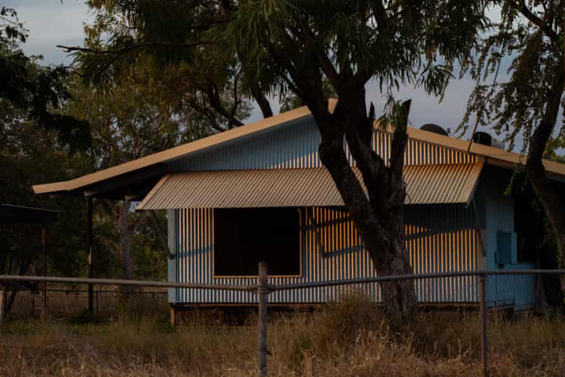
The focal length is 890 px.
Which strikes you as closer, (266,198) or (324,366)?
(324,366)

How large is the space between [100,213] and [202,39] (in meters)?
23.1

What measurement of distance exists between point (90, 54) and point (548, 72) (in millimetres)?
8079

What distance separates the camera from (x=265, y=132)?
62.2ft

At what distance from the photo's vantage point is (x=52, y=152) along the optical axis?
30422 mm

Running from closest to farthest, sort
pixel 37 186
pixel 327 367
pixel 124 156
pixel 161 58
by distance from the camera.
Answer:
pixel 327 367
pixel 161 58
pixel 37 186
pixel 124 156

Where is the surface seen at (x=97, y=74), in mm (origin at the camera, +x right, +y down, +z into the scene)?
(-3258, -2006, 15602)

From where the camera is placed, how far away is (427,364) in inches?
364

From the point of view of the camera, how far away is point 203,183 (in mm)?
18688

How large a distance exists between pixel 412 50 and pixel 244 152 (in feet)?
22.4

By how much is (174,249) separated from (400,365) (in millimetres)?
10934

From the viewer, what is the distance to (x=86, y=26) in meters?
29.8

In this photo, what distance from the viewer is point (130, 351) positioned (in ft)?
31.6

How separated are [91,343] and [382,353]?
3061 mm

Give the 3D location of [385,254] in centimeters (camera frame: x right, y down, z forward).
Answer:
(150, 97, 1292)

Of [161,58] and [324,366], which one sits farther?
[161,58]

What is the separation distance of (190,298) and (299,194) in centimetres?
342

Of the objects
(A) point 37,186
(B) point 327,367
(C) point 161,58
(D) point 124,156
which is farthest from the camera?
(D) point 124,156

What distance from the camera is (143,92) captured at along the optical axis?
31016 millimetres

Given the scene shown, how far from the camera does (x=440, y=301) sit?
16.9m

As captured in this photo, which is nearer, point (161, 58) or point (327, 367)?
point (327, 367)

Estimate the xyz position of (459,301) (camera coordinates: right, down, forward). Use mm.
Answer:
(3457, 2216, 17328)

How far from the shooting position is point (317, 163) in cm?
1886
